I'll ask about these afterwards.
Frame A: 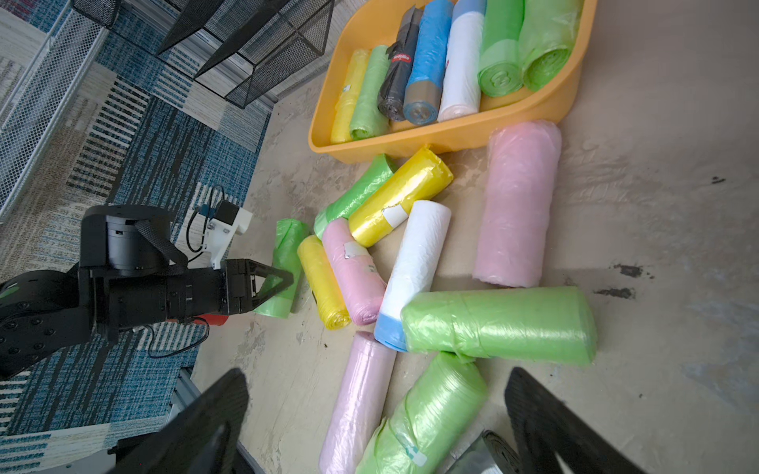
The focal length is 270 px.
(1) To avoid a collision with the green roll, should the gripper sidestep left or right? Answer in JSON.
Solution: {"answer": "left"}
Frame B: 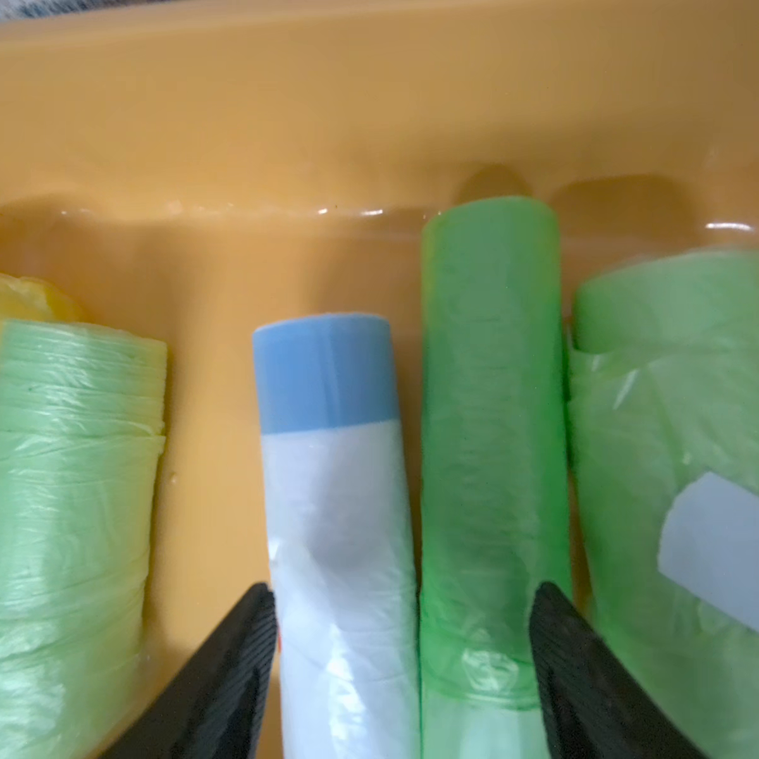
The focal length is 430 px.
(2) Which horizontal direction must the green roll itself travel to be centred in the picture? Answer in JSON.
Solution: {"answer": "left"}
